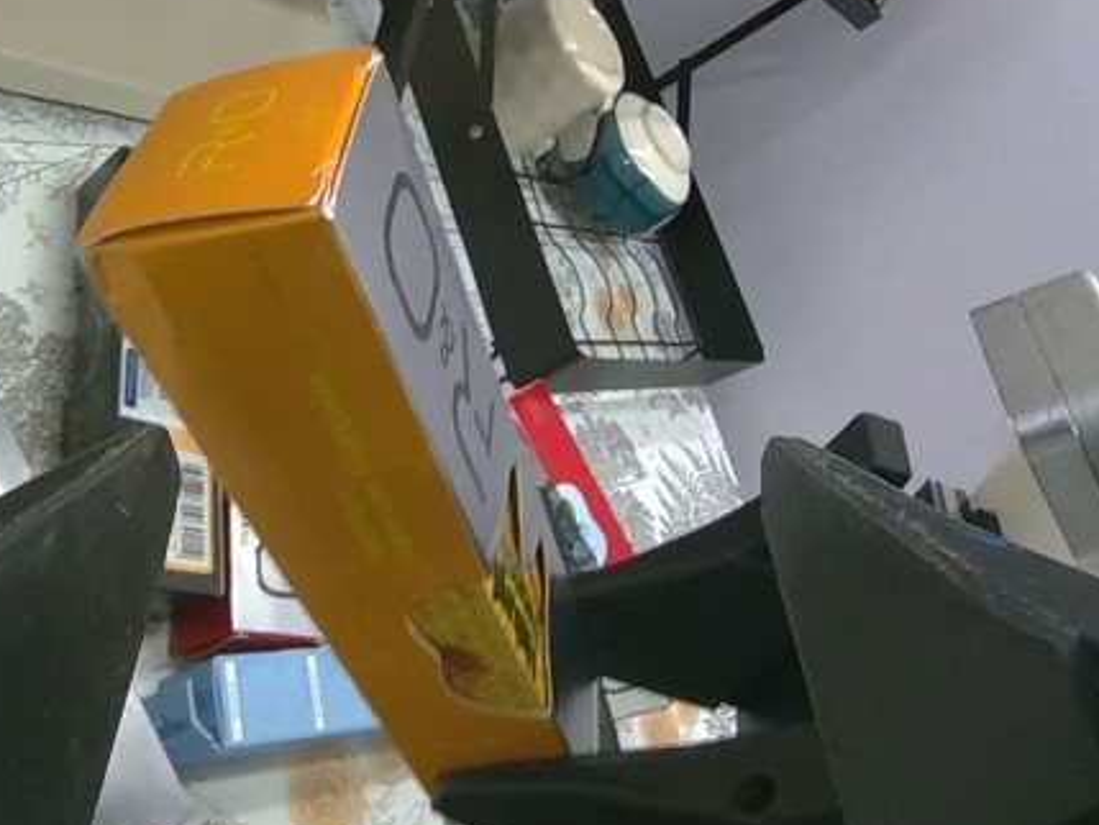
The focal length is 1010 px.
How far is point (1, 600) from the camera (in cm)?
9.7
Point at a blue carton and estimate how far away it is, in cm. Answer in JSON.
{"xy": [242, 700], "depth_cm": 35.5}
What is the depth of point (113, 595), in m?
0.126
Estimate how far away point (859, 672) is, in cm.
11.4
